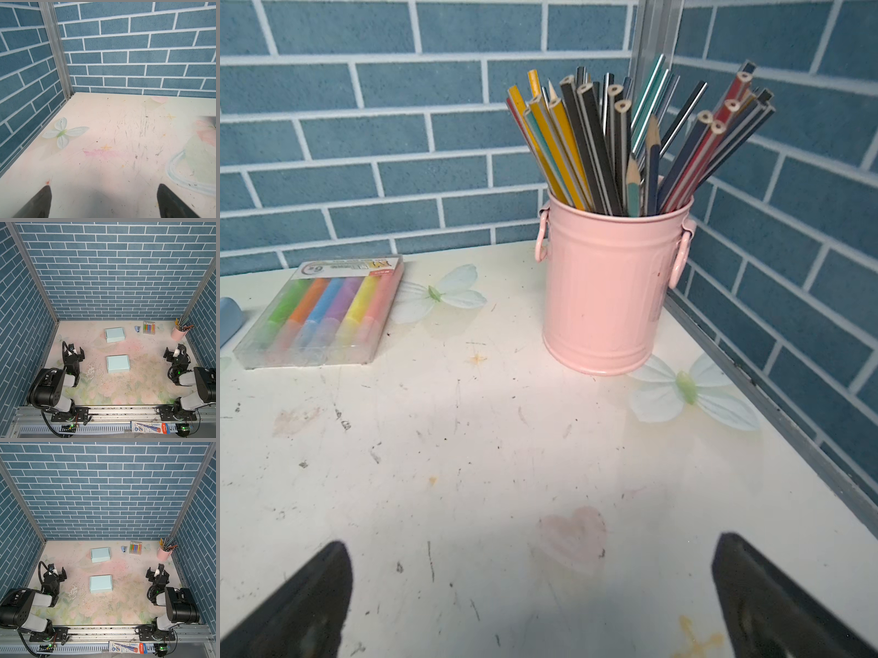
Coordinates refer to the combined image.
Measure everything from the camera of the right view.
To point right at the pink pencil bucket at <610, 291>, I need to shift six centimetres right and one centimetre up.
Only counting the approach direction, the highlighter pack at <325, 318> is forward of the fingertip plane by twenty-three centimetres.
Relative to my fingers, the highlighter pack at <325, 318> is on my left.
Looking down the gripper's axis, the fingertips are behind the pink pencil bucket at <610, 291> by seventeen centimetres.
